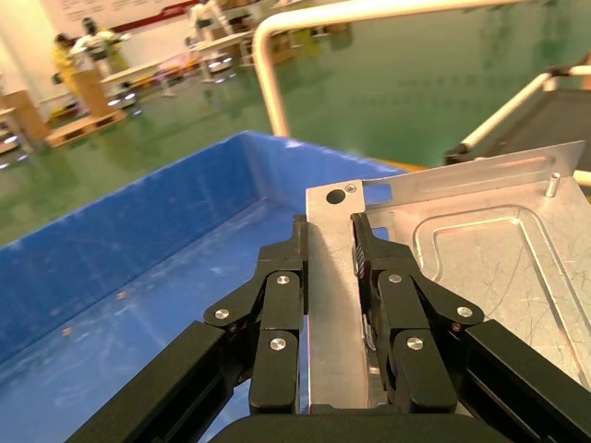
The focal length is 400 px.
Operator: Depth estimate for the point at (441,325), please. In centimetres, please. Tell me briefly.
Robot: The depth of the point at (441,325) is 10.5 cm.
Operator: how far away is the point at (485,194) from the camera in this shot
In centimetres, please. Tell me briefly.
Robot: Measured from the camera, the point at (485,194) is 19.0 cm away.
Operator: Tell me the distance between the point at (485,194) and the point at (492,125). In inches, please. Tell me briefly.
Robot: Measured point to point, the point at (485,194) and the point at (492,125) are 36.9 in apart.
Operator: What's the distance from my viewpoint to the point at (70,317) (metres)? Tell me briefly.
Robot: In camera coordinates, the point at (70,317) has a depth of 0.369 m.
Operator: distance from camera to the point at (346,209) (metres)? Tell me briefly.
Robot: Along the camera's viewing axis, the point at (346,209) is 0.168 m out.
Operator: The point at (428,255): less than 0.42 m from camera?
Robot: yep
